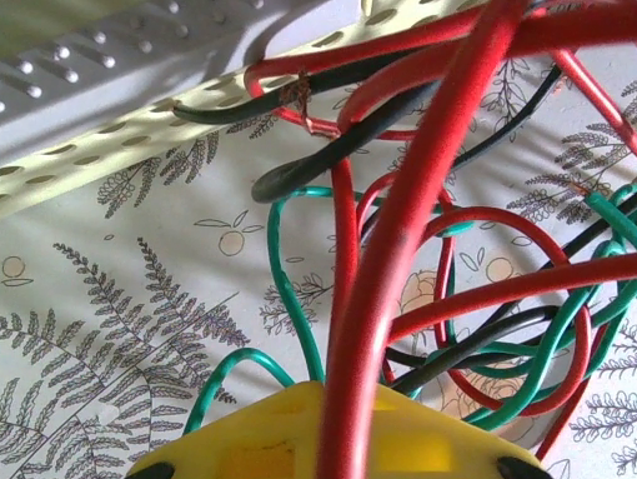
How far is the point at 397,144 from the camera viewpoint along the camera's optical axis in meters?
0.16

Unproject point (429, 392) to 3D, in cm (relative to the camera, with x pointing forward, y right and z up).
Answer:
(15.5, 3.5, -4.8)

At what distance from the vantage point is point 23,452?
158 millimetres

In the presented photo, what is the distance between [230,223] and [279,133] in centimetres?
3.4

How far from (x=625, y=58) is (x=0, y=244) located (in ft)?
0.71

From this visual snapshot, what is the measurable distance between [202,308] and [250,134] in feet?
0.19

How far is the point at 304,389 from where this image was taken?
87 mm

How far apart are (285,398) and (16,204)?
120mm

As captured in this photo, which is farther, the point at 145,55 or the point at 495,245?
the point at 495,245

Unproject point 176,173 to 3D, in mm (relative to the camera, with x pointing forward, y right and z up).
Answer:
(161, -47, 22)

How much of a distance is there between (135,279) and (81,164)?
0.04 meters

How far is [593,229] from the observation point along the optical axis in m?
0.15

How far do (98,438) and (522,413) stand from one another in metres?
0.13

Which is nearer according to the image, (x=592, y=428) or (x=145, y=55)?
(x=145, y=55)

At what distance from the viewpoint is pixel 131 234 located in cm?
16.1

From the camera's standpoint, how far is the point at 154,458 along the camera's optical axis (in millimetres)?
67

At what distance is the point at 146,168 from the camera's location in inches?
6.39

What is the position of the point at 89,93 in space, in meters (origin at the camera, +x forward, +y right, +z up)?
(0.078, -0.037, 0.024)

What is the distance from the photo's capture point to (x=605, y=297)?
152 mm

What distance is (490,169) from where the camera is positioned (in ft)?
0.52

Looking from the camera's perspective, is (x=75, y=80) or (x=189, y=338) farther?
(x=189, y=338)
